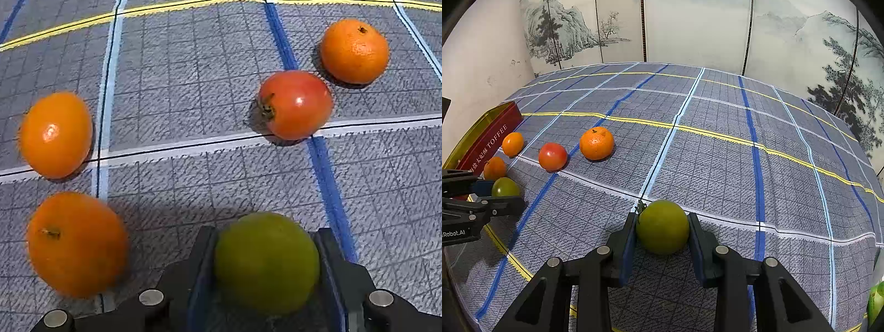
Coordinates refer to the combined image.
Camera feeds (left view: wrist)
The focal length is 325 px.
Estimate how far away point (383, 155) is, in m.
0.154
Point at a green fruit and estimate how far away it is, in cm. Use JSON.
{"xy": [267, 263], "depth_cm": 9.6}
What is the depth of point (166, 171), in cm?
14.2
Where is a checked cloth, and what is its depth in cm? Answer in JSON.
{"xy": [395, 206], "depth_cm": 14.2}
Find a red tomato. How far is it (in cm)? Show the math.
Pixel: (296, 104)
Edge pixels: (259, 88), (326, 122)
Apparent span = sqrt((326 - 259)^2 + (122 - 88)^2) = 75 px
True span ≈ 3.3 cm
Depth = focal length * true span / apparent span = 325 * 3.3 / 75 = 14.3 cm
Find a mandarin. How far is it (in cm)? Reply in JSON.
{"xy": [354, 51], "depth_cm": 15.5}
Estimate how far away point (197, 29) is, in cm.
18.8
